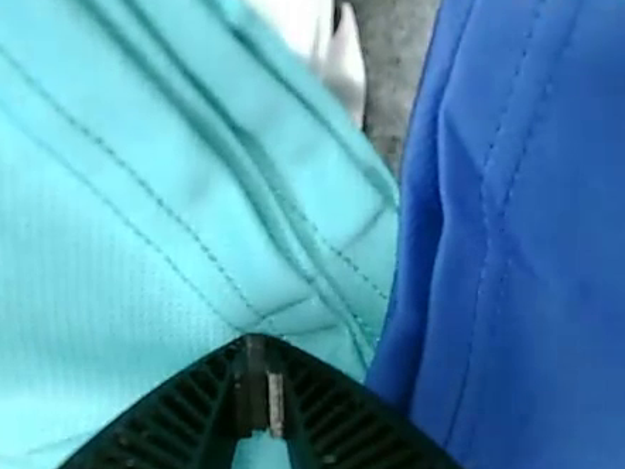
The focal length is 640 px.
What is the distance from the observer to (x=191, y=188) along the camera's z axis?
0.109 metres

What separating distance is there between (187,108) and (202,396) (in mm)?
48

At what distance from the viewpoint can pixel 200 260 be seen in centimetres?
11.3

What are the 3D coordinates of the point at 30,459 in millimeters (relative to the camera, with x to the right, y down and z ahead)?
(-52, 42, 117)

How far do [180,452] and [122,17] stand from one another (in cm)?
6.9

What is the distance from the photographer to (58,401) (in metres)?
0.115

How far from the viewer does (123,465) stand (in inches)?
3.55

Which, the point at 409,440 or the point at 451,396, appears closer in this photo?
the point at 409,440

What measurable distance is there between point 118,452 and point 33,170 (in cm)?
4.9

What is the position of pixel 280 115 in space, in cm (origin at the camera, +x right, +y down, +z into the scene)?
(-0.5, -2.0, 11.0)

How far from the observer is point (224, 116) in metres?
0.111

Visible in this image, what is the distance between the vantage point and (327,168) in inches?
4.39

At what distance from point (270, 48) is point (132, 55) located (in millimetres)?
23

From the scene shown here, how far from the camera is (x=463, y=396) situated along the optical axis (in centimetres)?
12.4

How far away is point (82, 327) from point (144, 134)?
0.119ft

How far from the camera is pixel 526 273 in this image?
0.390 ft

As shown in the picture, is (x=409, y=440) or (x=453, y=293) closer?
(x=409, y=440)

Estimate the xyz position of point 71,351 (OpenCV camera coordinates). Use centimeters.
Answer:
(-4.3, 2.1, 11.4)

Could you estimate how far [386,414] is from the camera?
0.328ft

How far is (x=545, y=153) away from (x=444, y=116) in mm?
19
